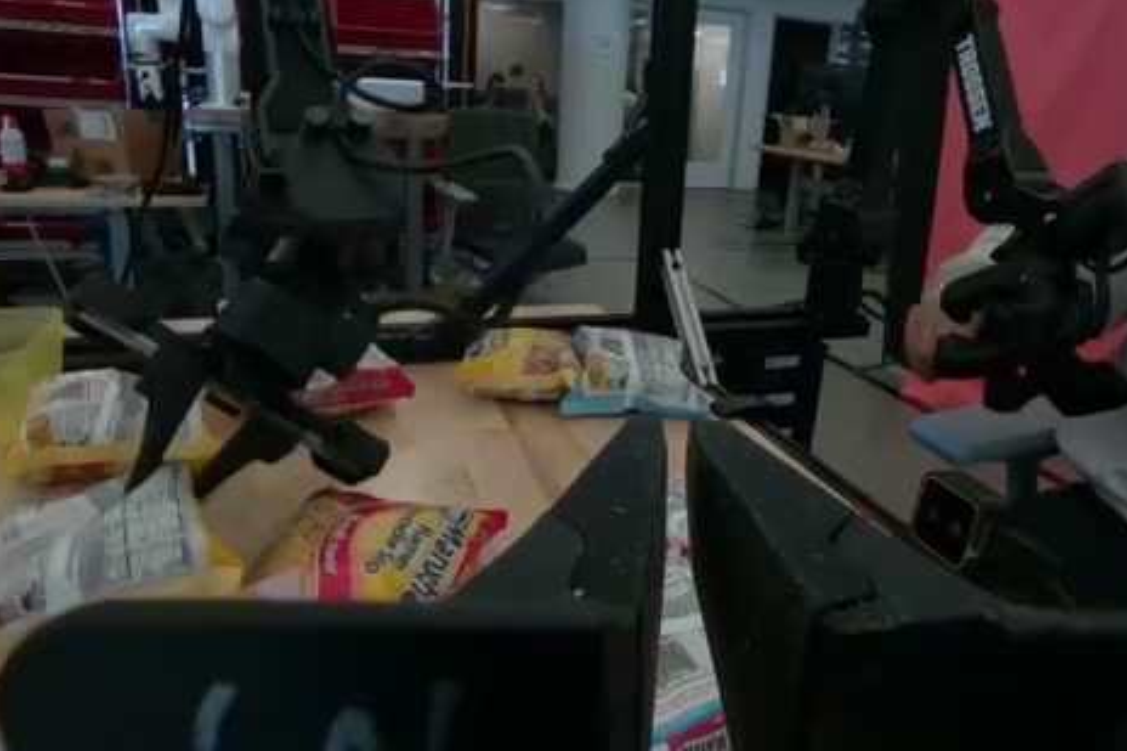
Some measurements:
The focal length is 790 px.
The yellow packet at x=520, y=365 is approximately 106 millimeters in width.
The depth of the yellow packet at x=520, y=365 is 687 millimeters.
